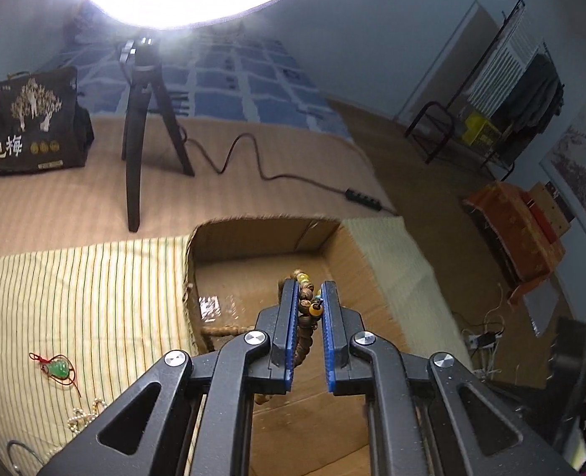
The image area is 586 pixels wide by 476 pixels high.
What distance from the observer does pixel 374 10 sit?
1.030 m

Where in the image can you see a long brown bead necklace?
(306, 308)

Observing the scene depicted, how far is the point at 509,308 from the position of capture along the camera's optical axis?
0.973 metres

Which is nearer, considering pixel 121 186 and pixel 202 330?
pixel 202 330

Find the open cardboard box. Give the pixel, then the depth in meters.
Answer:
[265,235], 0.260 meters

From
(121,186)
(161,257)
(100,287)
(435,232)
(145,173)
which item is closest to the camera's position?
(100,287)

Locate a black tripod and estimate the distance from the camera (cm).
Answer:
(140, 134), 20.8 cm

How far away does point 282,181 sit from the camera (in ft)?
1.268

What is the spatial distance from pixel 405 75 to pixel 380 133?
552mm

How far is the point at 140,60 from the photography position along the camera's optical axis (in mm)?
162

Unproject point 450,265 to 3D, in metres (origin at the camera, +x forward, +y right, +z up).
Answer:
(0.960, 0.675, -0.129)

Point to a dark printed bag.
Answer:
(27, 122)

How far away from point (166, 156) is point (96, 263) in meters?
0.190

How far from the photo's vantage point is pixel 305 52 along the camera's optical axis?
124.5 cm

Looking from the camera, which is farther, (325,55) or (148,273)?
(325,55)

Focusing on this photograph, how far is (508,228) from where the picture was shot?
1.079 m

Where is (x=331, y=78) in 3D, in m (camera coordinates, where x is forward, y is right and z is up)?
(1.438, 0.244, 1.034)

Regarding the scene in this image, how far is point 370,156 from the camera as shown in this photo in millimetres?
1248

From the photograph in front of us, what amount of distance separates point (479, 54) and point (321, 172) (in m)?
2.157

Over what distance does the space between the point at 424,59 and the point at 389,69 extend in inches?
12.11

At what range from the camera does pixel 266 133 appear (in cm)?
44.5
